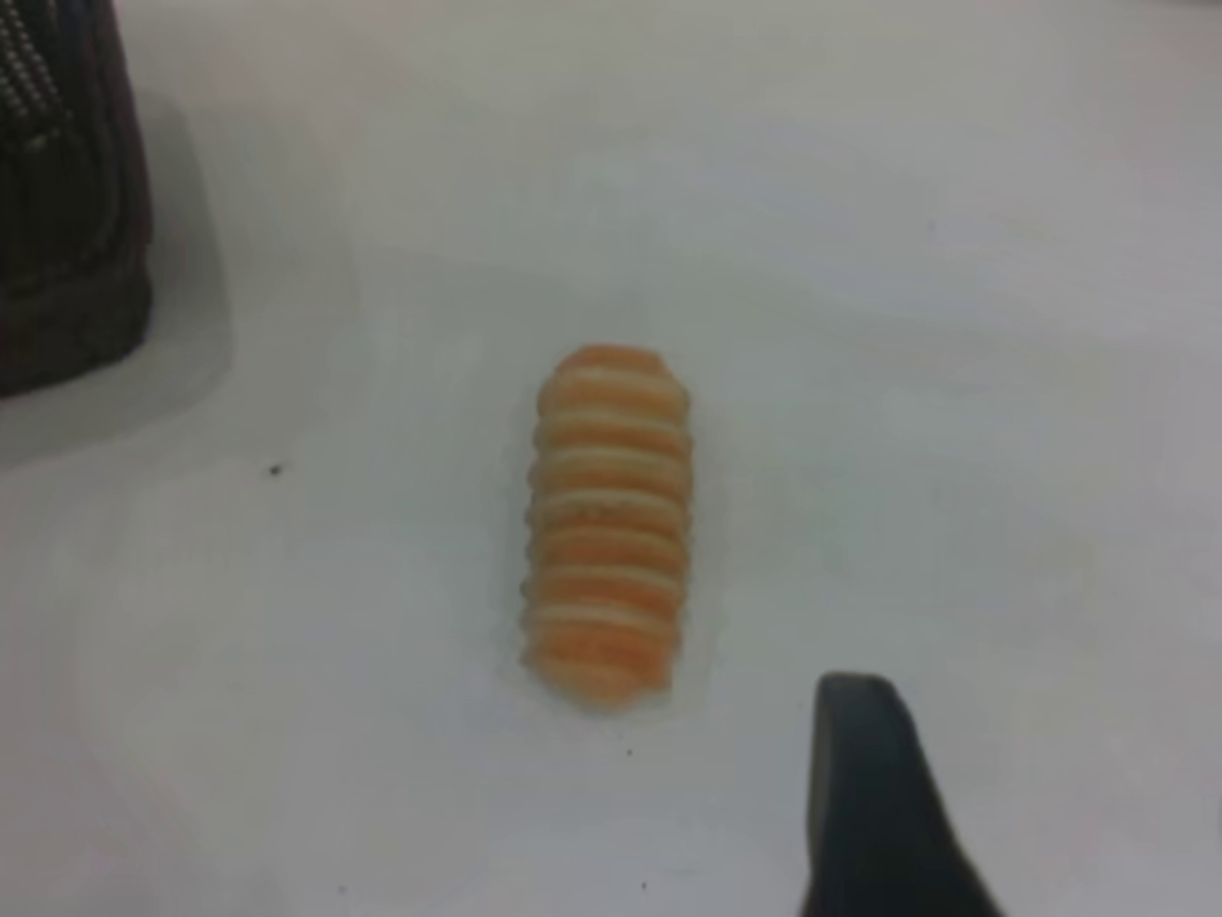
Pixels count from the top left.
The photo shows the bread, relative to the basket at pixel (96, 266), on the right.
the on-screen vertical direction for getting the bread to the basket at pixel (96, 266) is up
